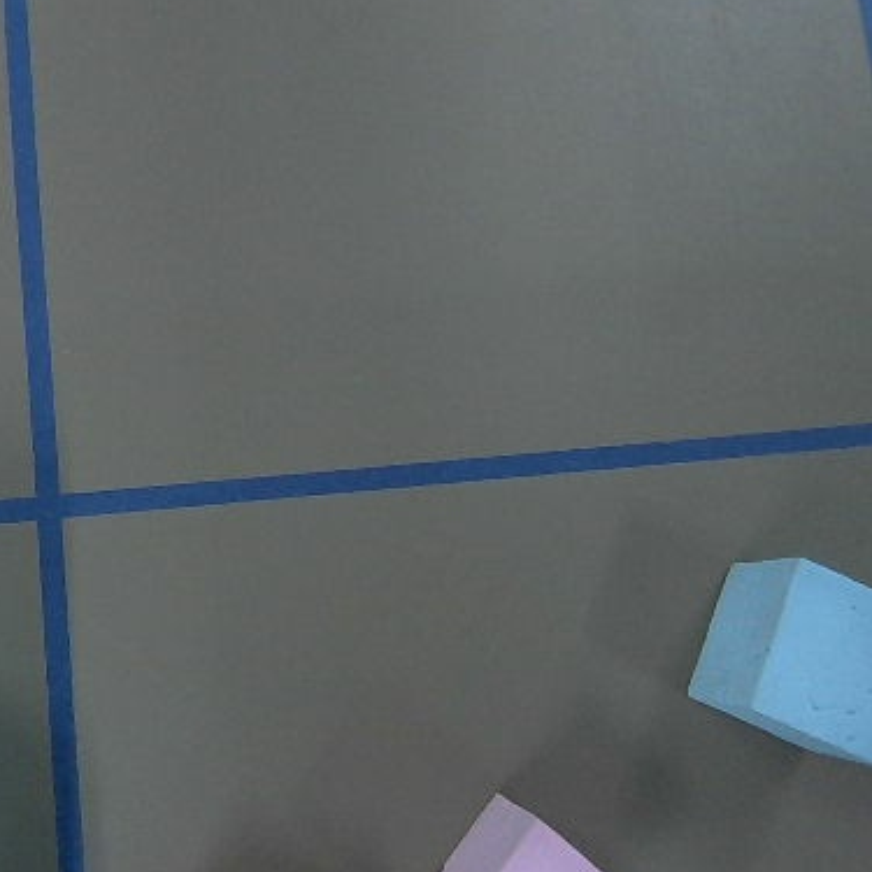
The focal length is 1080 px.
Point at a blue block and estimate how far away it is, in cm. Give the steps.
Position in the image: (815, 656)
Opposite edges: (785, 738), (841, 576)
Size in the image = sqrt((841 - 785)^2 + (738 - 576)^2) = 171 px
Physical size ≈ 6.7 cm
Distance = focal length * physical size / size in the image = 1080 * 6.7 / 171 = 42.3 cm
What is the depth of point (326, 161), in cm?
49.0
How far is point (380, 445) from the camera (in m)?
0.474
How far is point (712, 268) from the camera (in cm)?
50.1
